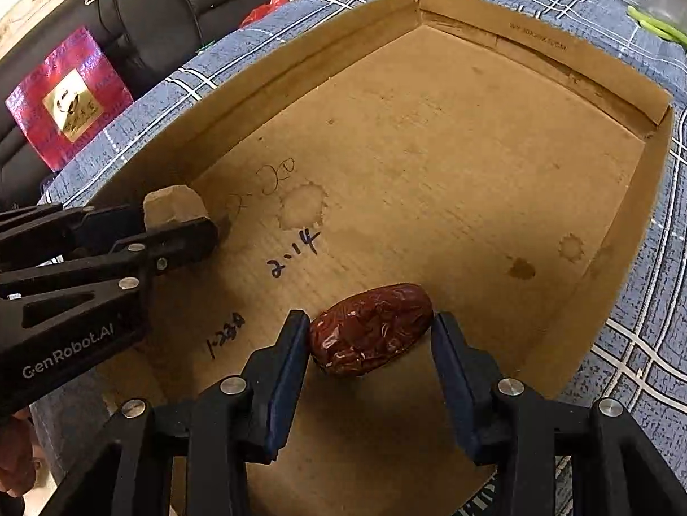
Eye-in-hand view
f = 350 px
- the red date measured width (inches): 1.0
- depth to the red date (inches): 4.2
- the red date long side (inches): 1.7
